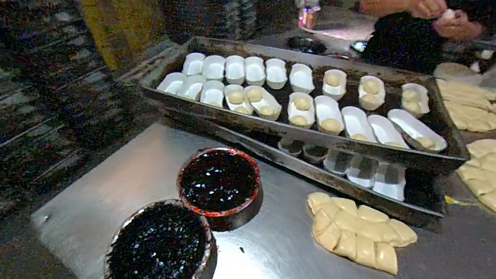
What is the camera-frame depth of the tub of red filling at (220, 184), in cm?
56.0
